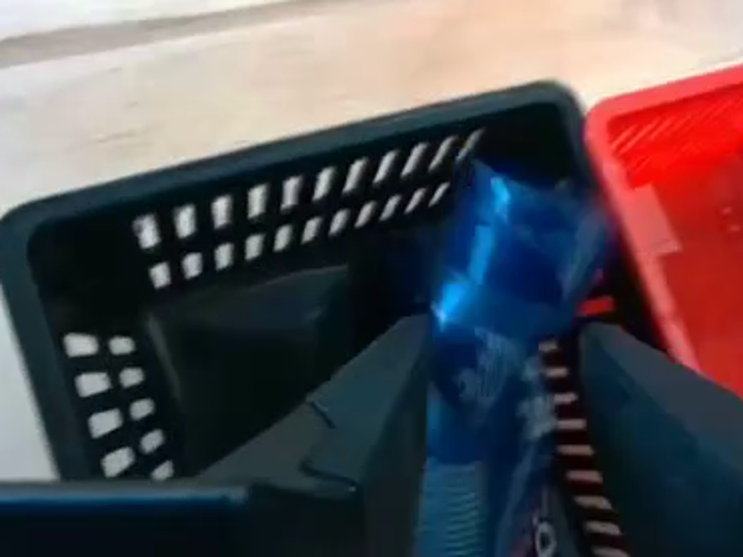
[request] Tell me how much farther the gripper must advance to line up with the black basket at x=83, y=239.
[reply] Measured along the approach axis, the fingertips are short of the black basket at x=83, y=239 by 1.0 cm.
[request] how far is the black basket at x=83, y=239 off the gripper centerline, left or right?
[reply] To be in line with the black basket at x=83, y=239, the fingertips should slide 7.4 cm to the left.
